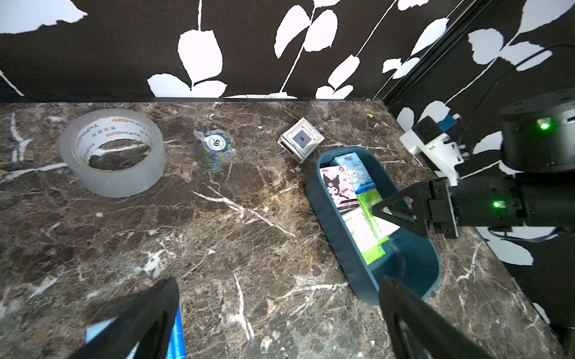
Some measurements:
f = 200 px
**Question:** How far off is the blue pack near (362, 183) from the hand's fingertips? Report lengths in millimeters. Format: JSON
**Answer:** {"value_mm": 300}

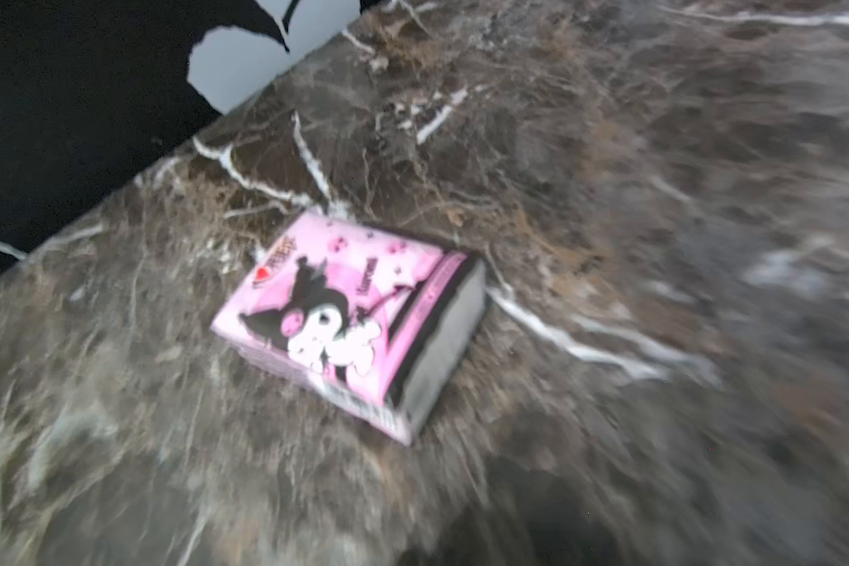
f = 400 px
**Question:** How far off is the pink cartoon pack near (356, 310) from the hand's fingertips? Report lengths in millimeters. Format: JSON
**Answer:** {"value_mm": 64}

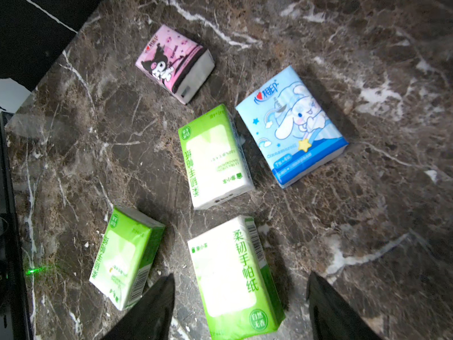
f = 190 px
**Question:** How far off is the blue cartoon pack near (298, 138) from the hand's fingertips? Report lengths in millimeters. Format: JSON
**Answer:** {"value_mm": 95}

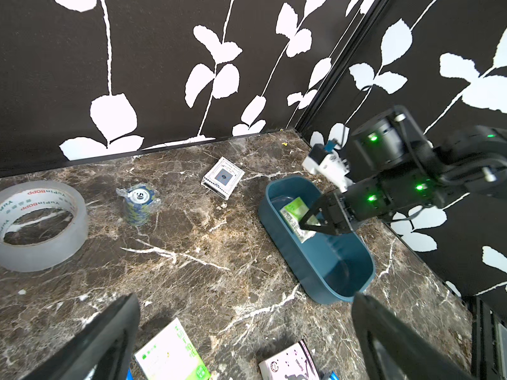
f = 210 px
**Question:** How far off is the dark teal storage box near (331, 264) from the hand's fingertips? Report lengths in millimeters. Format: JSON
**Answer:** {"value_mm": 428}

